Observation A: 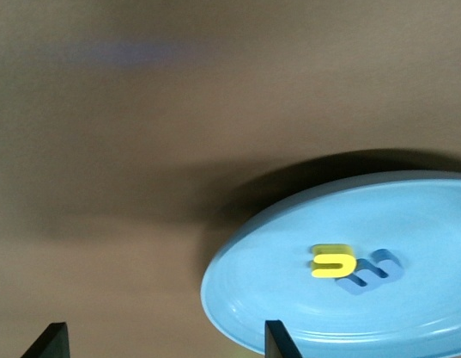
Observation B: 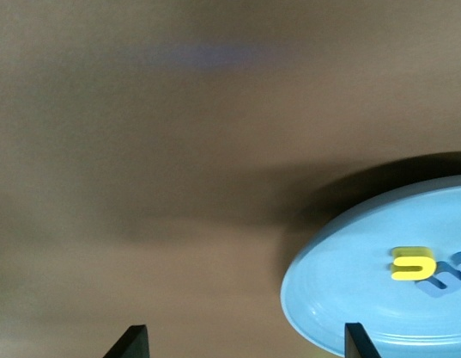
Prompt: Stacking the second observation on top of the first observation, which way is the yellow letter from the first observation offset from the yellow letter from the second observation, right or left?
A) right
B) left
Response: B

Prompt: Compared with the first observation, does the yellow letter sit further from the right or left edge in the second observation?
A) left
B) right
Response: A

